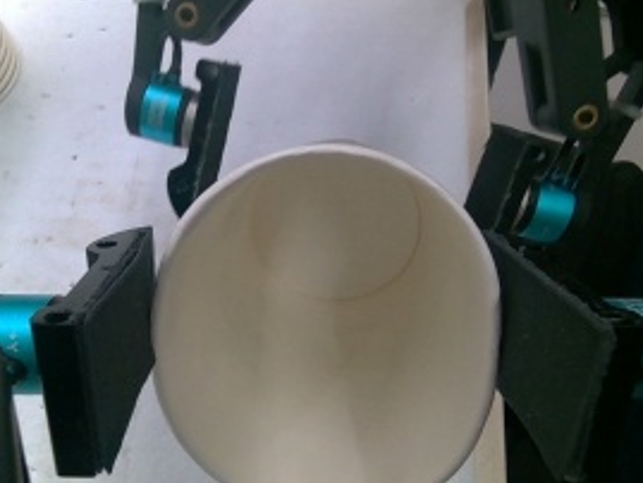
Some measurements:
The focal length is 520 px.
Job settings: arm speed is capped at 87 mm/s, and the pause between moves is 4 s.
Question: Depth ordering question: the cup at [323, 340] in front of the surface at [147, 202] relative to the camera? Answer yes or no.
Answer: yes

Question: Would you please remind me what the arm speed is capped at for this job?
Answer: The arm speed is capped at 87 mm/s.

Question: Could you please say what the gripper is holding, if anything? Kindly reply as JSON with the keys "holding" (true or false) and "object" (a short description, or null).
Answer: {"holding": true, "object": "white cup"}

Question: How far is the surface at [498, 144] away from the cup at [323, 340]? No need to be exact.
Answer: 7 centimeters

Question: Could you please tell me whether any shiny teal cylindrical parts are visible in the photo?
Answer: Yes, there are.

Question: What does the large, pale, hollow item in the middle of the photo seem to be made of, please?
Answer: Paper or thin card

